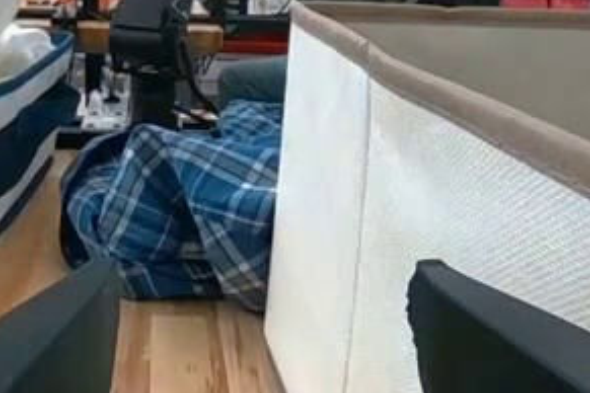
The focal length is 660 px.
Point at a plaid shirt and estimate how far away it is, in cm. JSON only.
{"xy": [169, 191], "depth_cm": 43.7}
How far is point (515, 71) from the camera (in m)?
0.342
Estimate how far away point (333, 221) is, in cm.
27.3
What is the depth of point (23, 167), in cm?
55.6
